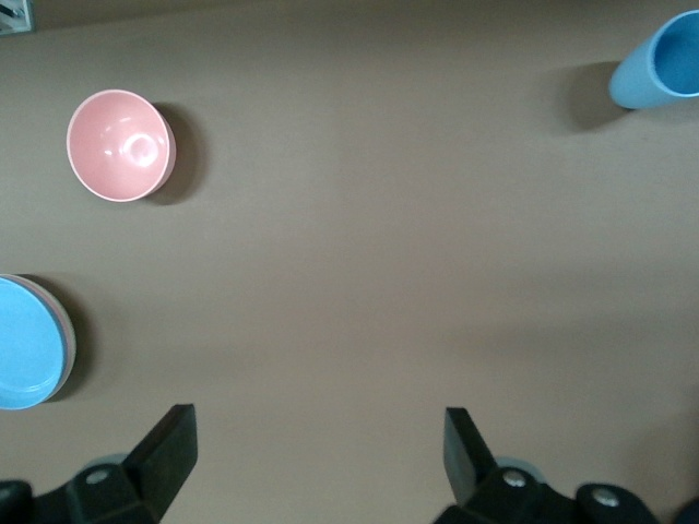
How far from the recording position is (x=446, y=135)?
0.536 meters

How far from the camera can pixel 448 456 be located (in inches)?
5.56

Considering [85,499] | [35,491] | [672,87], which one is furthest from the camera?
[35,491]

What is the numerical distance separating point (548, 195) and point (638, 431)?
33.9 cm

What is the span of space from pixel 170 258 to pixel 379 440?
1.284 feet

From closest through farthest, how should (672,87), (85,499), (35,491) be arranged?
(85,499)
(672,87)
(35,491)

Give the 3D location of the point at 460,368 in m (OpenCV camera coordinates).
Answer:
(0.146, 0.142, 0.571)

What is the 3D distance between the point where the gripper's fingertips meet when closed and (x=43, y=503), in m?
0.089

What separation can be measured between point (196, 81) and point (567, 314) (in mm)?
579

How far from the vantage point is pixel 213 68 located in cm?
55.5

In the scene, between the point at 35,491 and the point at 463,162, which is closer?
the point at 463,162

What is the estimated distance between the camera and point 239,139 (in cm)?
56.3

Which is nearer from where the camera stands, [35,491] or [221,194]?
[221,194]

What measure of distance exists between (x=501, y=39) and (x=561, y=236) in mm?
256

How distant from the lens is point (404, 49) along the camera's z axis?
52.8 centimetres

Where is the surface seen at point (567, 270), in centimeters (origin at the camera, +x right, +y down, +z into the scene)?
(27.7, 0.8, 54.2)

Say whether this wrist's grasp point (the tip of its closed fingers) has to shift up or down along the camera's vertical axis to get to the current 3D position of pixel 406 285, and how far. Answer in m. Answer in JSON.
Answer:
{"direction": "up", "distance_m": 0.031}

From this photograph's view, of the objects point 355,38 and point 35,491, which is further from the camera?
point 35,491

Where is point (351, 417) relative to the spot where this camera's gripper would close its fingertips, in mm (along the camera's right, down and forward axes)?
(9, 158, 432)

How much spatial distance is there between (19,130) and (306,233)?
0.437m

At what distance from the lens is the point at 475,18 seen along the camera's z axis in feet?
1.692

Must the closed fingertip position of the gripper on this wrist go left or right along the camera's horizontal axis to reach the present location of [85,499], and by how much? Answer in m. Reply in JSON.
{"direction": "left", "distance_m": 0.051}

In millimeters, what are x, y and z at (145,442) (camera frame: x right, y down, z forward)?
(-60, 52, 122)

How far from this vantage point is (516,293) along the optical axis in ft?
1.810

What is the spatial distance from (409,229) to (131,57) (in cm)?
43.9

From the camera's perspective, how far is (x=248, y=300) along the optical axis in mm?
589

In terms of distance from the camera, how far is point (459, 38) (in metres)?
0.521
